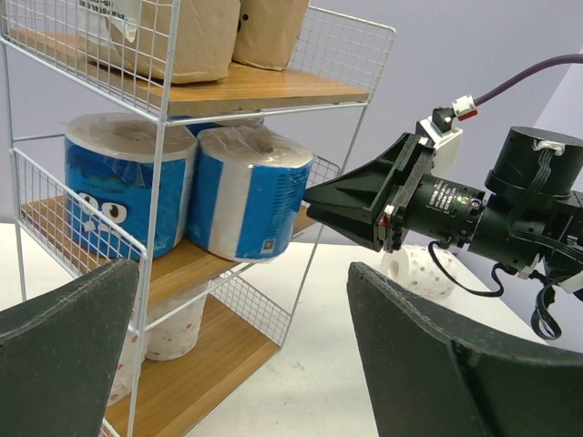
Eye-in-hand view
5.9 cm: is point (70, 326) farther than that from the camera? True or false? True.
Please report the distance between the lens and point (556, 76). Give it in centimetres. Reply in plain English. From where the picture was taken, point (556, 76) is about 93.0 cm away.
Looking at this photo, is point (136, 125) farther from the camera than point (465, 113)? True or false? False.
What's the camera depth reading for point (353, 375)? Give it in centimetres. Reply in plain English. The depth of point (353, 375) is 63.4 cm.
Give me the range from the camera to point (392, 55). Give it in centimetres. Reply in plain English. Seen from the camera, point (392, 55) lies at a depth of 77.3 cm.
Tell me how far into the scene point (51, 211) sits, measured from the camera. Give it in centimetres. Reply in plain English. Looking through the camera, point (51, 211) is about 35.3 cm away.
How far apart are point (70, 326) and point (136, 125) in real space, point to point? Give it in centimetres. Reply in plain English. The distance of point (70, 326) from point (136, 125) is about 27.8 cm.
